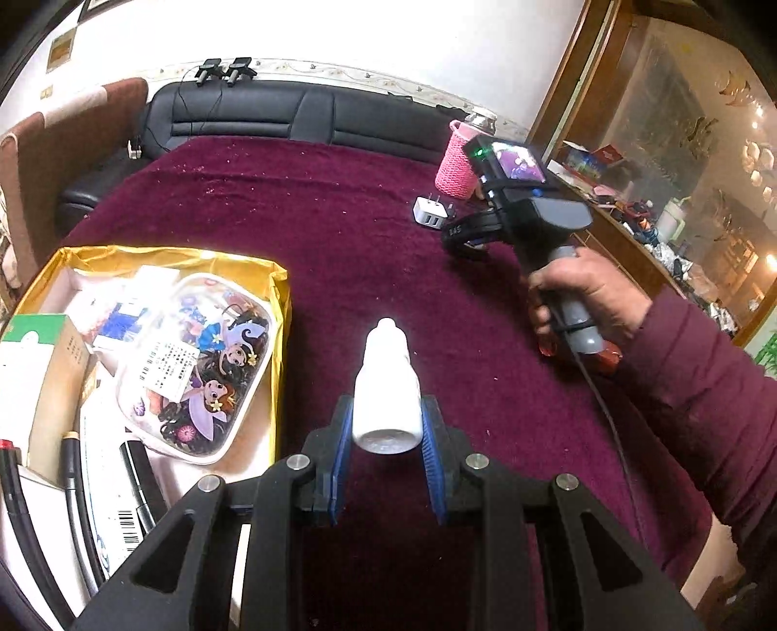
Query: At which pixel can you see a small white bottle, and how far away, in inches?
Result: (386, 379), 4.4 inches
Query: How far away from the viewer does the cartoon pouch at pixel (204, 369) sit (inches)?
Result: 4.9
